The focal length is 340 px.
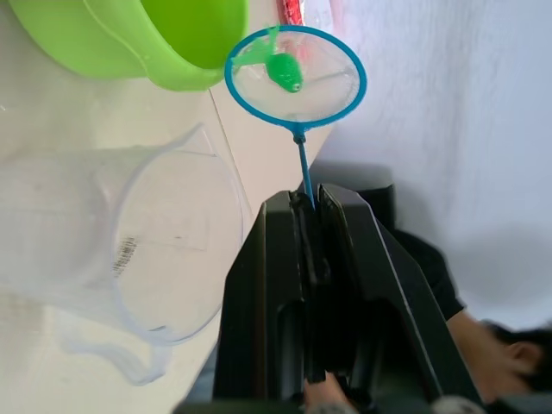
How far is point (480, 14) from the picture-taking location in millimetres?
588

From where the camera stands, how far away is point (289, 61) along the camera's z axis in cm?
17.7

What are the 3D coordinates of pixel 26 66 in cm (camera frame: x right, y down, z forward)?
(-14.4, -8.0, 19.2)

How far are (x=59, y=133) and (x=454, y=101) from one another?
0.72 m

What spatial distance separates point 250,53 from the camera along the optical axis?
7.01 inches

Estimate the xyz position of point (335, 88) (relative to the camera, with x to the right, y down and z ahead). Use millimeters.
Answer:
(30, -59, 170)

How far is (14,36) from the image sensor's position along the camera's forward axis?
18.4cm

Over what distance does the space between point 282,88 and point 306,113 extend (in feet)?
0.07

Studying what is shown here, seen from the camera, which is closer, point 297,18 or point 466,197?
point 297,18

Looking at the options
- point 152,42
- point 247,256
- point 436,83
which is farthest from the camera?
point 436,83

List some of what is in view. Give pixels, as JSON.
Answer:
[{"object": "clear cup", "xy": [121, 237]}]

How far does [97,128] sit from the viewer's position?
0.781 ft

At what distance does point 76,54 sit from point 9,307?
0.15m

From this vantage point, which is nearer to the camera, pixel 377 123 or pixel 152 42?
pixel 152 42

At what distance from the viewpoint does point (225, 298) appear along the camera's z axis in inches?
2.44

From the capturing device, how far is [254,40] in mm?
182

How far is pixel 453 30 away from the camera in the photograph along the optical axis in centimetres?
61.8
